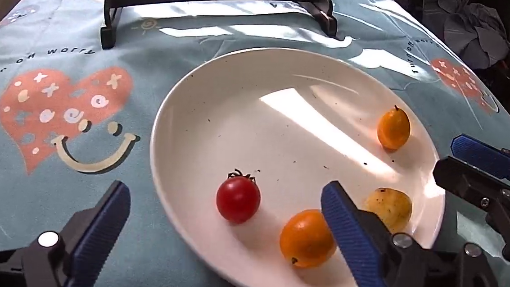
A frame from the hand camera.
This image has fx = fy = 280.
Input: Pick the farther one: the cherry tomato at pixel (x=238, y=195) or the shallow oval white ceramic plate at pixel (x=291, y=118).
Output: Farther: the shallow oval white ceramic plate
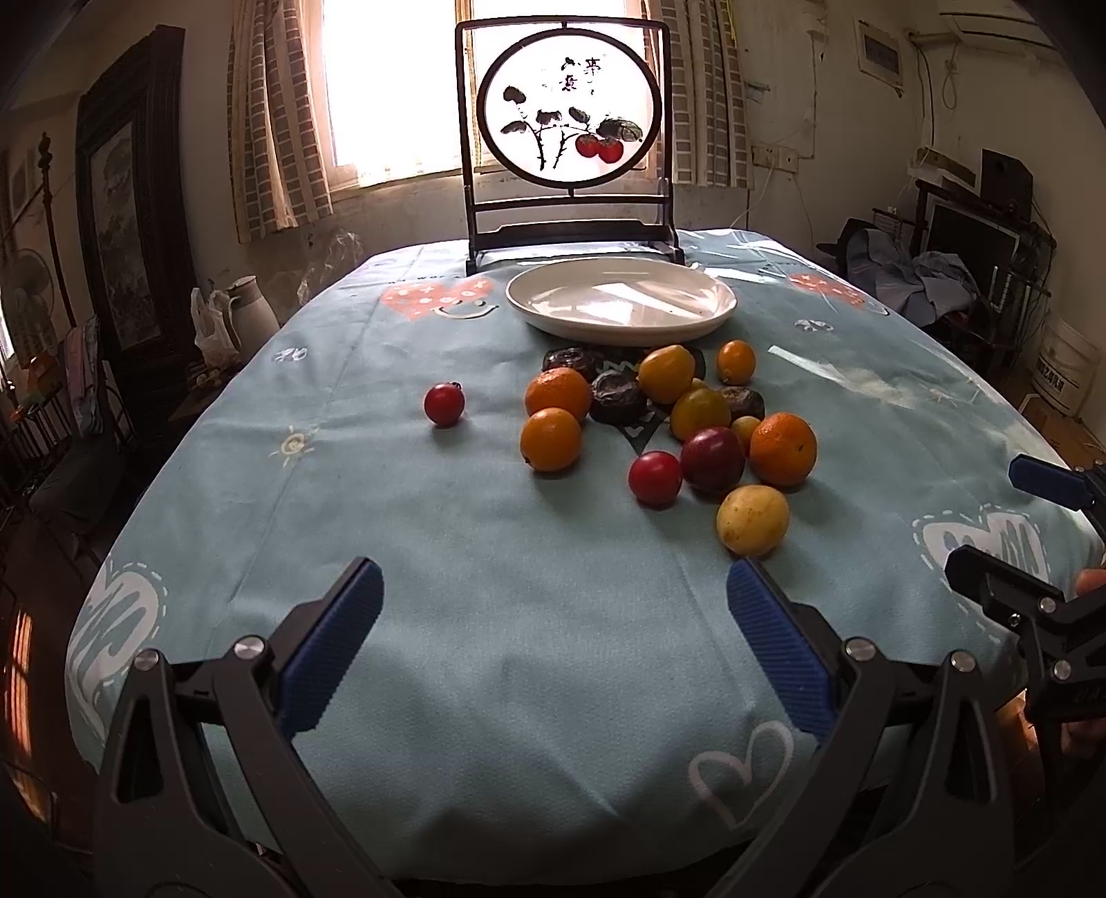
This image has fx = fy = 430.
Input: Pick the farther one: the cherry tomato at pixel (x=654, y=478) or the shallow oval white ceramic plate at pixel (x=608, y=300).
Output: Farther: the shallow oval white ceramic plate
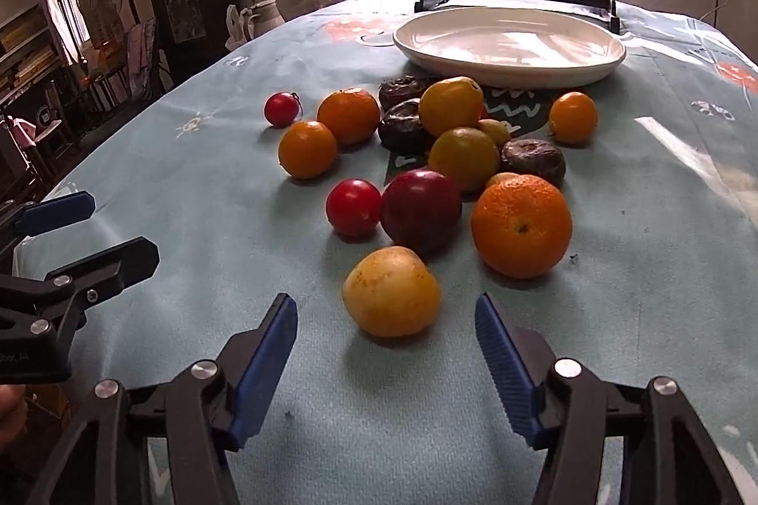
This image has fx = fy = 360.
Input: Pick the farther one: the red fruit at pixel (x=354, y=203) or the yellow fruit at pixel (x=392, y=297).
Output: Farther: the red fruit
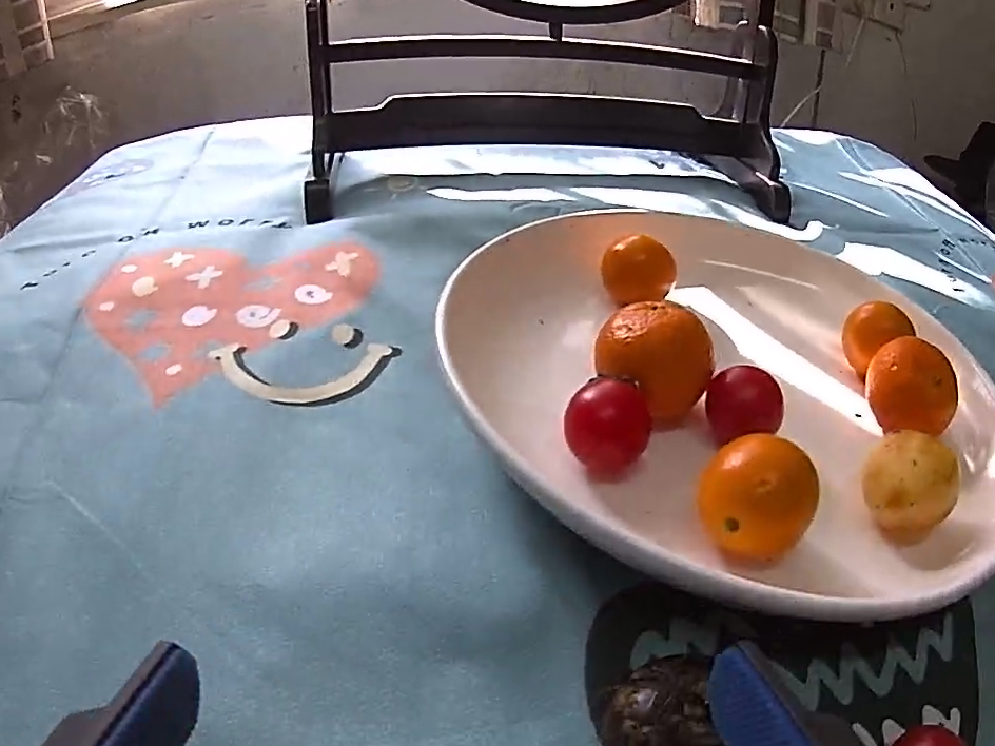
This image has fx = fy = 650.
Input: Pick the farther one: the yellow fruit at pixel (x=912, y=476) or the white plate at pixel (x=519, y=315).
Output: Farther: the white plate
